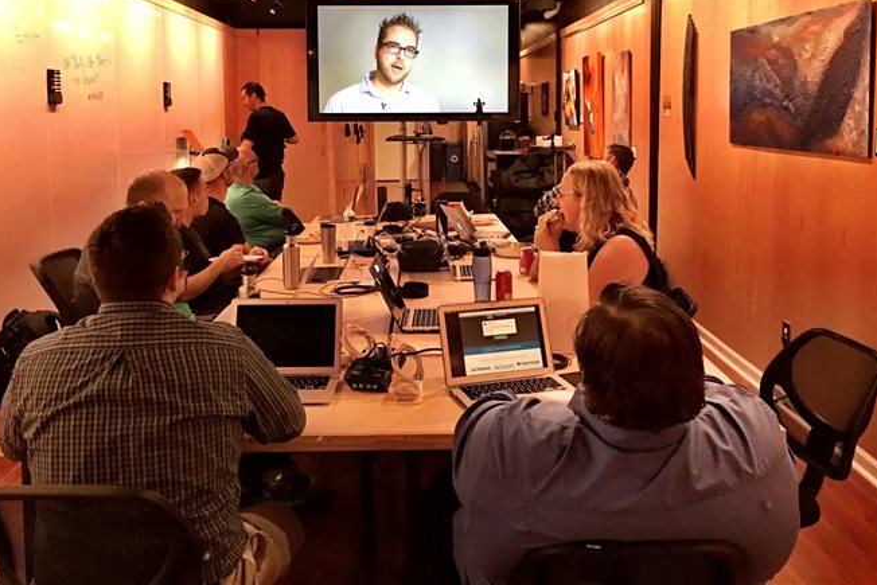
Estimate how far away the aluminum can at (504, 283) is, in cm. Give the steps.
Edge pixels: (503, 269), (504, 301)
Physical span ≈ 11.8 cm
Apparent span = √((504 − 503)² + (301 − 269)²) = 32 px
Focal length ≈ 820 px
Distance = focal length × physical span / apparent span = 820 × 11.8 / 32 = 302.4 cm
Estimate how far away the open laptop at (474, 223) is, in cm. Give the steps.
Edge pixels: (441, 209), (509, 234)
Physical span ≈ 41.3 cm
Apparent span = √((509 − 441)² + (234 − 209)²) = 72 px
Distance = focal length × physical span / apparent span = 820 × 41.3 / 72 = 470.4 cm
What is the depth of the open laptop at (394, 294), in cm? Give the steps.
Edge pixels: (371, 264), (439, 332)
Physical span ≈ 35.0 cm
Apparent span = √((439 − 371)² + (332 − 264)²) = 96 px
Distance = focal length × physical span / apparent span = 820 × 35.0 / 96 = 299.0 cm
